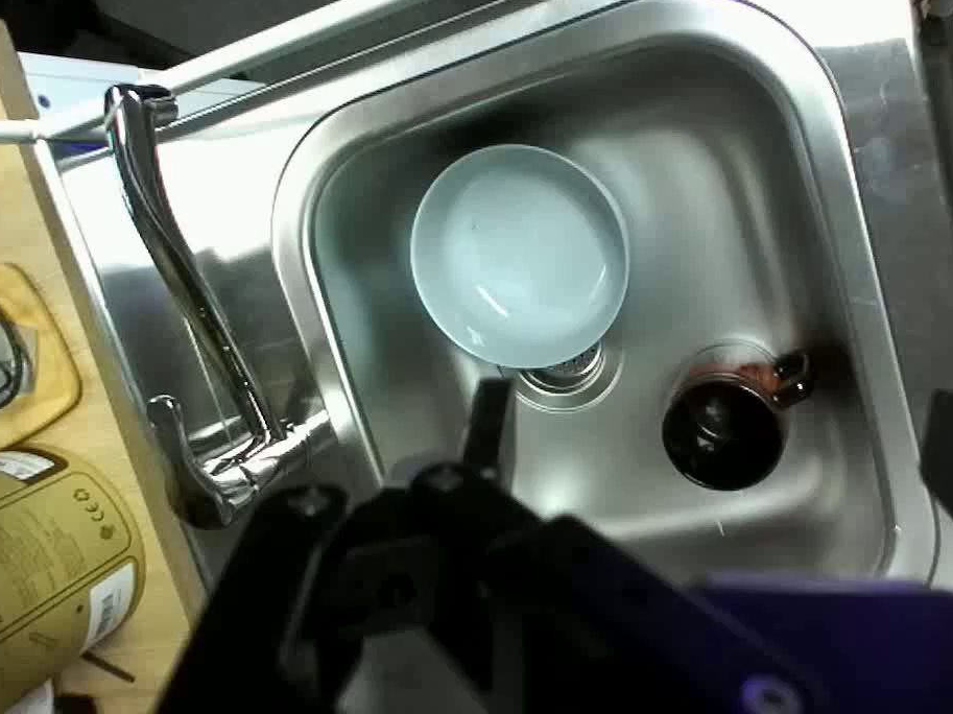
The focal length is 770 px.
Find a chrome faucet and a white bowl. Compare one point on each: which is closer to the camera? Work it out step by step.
Chrome faucet: pixel (189, 287), depth ~ 46.5 cm
White bowl: pixel (520, 255), depth ~ 65.8 cm
Compare the depths: 46.5 < 65.8
Closer to the camera: chrome faucet
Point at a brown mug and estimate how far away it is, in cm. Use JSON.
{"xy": [721, 438], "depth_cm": 57.6}
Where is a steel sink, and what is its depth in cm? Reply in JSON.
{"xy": [712, 160], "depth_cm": 60.7}
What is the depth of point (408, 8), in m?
0.540
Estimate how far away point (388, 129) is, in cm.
53.1
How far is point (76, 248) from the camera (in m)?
0.613
